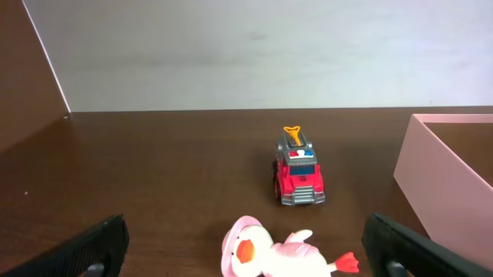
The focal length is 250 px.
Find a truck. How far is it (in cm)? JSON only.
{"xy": [296, 179], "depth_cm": 32.4}
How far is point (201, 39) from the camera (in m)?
0.564
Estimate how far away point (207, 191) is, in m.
0.374
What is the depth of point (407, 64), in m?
0.548
